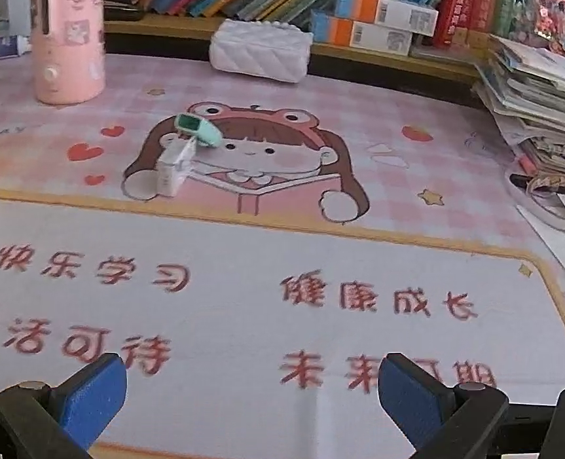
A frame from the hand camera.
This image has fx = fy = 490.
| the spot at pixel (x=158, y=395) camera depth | 0.236 m |
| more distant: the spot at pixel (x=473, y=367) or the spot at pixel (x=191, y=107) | the spot at pixel (x=191, y=107) |
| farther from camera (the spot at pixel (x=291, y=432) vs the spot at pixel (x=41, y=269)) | the spot at pixel (x=41, y=269) |
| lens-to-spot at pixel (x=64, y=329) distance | 0.259 m |
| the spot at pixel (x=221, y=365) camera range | 0.258 m |
